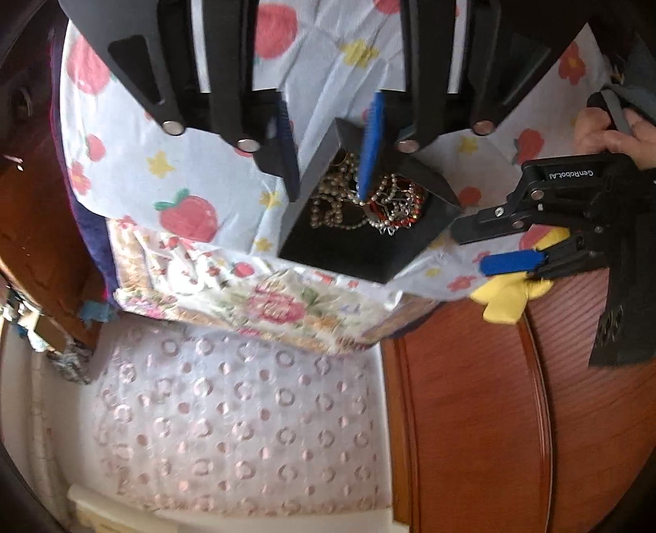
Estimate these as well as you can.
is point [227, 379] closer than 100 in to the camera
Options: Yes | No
Yes
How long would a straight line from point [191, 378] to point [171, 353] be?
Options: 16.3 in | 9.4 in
9.4 in
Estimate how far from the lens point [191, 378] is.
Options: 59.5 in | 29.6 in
59.5 in
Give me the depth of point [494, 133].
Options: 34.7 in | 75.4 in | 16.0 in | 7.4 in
7.4 in
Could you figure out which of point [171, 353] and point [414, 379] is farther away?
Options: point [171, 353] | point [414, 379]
point [171, 353]
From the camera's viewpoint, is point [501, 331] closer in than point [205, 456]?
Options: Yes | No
Yes
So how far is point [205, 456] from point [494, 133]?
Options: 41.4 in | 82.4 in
82.4 in
